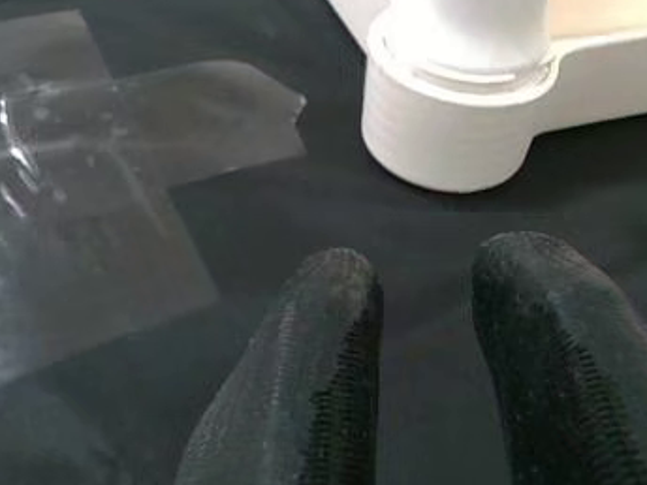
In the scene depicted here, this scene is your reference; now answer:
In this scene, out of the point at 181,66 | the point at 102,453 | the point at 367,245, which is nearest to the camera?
the point at 102,453

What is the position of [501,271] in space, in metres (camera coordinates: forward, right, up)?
(0.090, 0.021, -0.003)

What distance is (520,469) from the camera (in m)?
0.082

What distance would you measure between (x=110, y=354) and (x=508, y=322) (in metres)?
0.110

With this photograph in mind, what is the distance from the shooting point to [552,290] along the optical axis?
79mm

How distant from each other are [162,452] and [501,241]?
0.308ft

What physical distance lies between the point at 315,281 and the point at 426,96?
0.116m

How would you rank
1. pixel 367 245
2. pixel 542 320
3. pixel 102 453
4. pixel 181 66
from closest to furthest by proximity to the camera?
pixel 542 320, pixel 102 453, pixel 367 245, pixel 181 66

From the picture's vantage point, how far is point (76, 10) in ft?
0.878

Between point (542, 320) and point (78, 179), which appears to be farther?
point (78, 179)

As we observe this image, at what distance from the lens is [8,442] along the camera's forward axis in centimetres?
15.7

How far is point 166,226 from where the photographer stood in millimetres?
202

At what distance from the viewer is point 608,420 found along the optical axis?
6.4 cm

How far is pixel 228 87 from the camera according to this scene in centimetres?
24.4

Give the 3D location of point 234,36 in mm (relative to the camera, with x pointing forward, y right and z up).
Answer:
(264, -30, 72)

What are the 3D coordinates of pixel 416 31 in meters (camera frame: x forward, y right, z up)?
(0.190, 0.024, 0.054)

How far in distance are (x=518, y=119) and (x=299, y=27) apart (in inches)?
4.14

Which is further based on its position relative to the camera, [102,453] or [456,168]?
[456,168]

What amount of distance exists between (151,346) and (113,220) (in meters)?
0.041

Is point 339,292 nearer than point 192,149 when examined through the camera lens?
Yes

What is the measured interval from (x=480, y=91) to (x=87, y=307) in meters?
0.108

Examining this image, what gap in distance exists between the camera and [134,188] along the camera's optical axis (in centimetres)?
21.0

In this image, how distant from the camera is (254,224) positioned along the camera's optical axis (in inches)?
8.07
